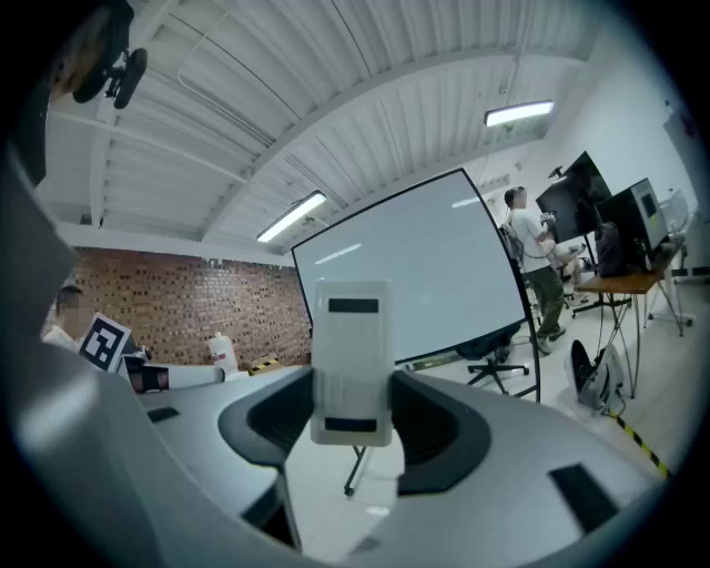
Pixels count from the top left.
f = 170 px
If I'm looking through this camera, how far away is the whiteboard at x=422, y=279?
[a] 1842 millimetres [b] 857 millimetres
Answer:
b
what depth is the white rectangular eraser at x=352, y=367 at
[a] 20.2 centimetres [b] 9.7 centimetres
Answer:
b
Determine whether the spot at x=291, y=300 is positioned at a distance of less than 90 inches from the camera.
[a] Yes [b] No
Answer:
b
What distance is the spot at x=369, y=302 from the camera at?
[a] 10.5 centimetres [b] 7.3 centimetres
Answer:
a
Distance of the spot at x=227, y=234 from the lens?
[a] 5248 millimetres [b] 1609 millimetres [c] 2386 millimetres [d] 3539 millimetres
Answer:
c
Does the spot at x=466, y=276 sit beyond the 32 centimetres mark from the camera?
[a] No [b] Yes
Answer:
b
